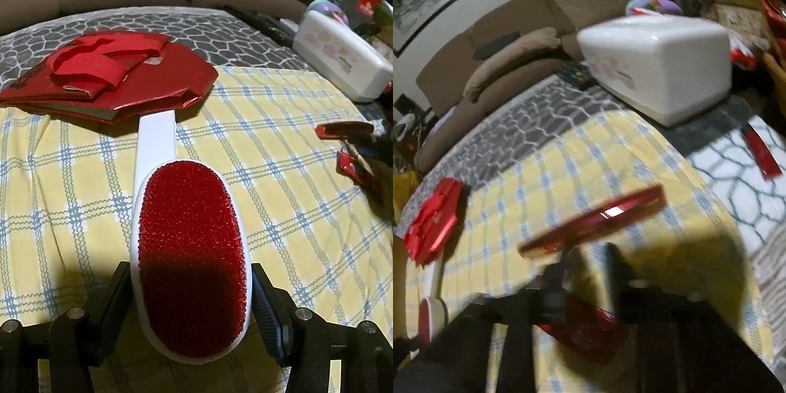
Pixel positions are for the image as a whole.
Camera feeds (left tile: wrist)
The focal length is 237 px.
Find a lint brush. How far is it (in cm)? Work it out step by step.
Location: (188, 229)
Endpoints: (130, 243), (244, 231)
Span in the image = sqrt((244 - 130)**2 + (243 - 231)**2) = 115 px
True span ~ 5.5 cm
Distance from the camera = focal length * true span / span in the image = 237 * 5.5 / 115 = 11.3 cm
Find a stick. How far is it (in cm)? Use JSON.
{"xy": [341, 129], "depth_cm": 20.3}
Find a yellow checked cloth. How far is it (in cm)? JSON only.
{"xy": [20, 209], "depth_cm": 12.0}
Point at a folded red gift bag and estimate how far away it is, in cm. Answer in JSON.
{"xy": [115, 72], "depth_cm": 14.0}
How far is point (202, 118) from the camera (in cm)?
18.6
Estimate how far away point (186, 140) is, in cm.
17.2
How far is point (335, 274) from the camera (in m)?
0.142
